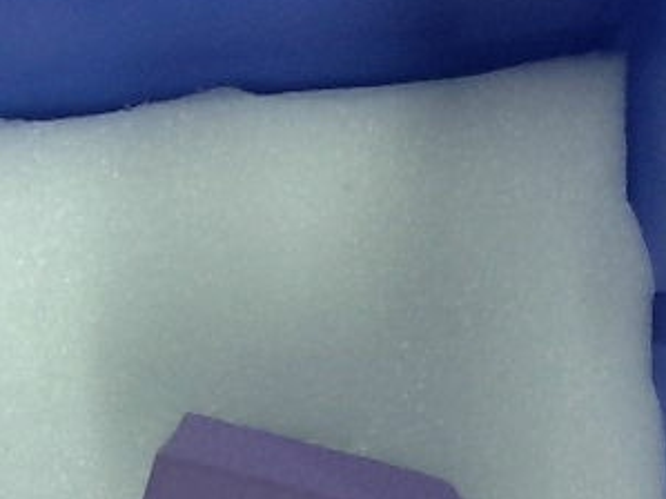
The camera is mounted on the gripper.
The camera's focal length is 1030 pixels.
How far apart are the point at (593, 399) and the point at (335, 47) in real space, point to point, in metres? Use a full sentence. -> The real-world distance between the point at (593, 399) and the point at (335, 47) is approximately 0.088 m.
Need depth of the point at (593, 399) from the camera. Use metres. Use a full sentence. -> The distance from the camera to the point at (593, 399) comes out to 0.213 m.
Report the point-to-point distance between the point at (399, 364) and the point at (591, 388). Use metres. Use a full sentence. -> Taking depth into account, the point at (399, 364) and the point at (591, 388) are 0.039 m apart.
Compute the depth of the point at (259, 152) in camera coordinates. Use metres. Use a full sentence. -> From the viewpoint of this photo, the point at (259, 152) is 0.212 m away.
